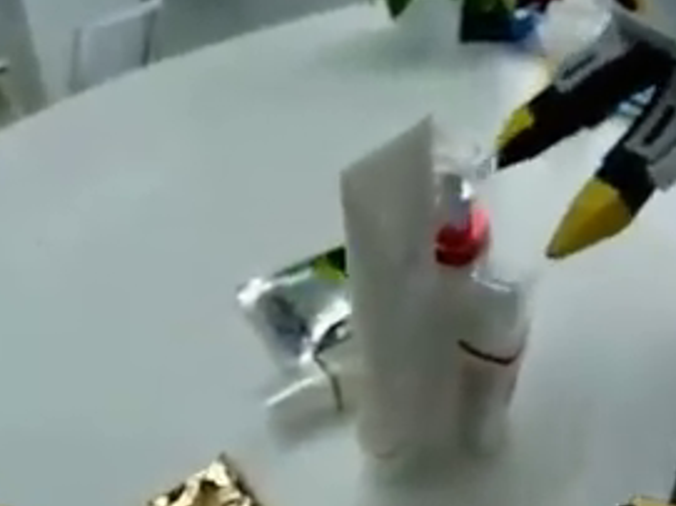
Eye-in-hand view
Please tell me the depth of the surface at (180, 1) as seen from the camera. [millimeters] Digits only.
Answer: 2969
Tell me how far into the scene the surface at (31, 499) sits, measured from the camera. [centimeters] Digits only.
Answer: 25.8
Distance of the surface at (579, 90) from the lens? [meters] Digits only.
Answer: 0.271
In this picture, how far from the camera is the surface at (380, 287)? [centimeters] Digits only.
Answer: 18.5
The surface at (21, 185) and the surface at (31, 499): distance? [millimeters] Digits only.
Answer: 530
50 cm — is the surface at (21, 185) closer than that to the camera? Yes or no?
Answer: no
